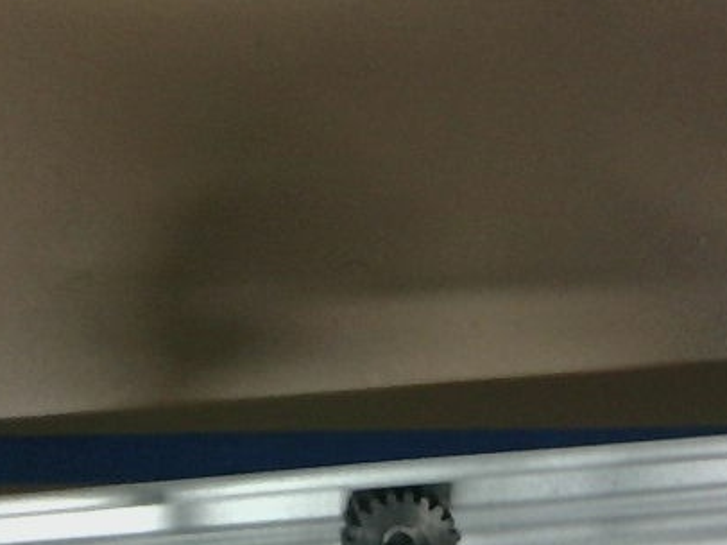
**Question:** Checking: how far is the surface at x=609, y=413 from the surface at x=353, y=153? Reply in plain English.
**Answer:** The distance from the surface at x=609, y=413 to the surface at x=353, y=153 is 0.070 metres.

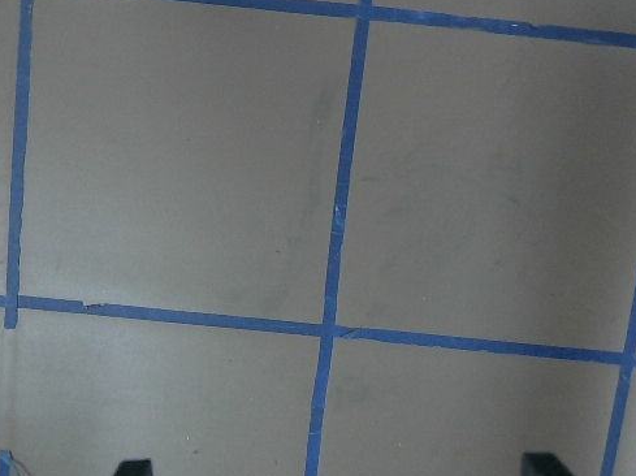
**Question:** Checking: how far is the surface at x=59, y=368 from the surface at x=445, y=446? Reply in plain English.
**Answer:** The distance from the surface at x=59, y=368 to the surface at x=445, y=446 is 0.313 metres.

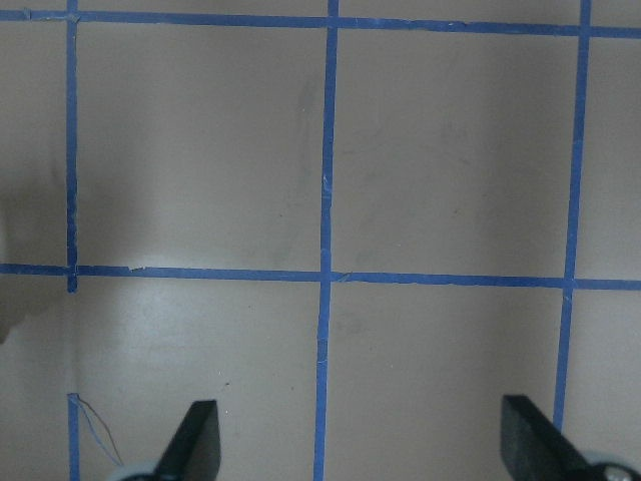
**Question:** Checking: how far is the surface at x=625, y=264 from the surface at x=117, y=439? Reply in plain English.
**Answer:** The distance from the surface at x=625, y=264 to the surface at x=117, y=439 is 0.533 metres.

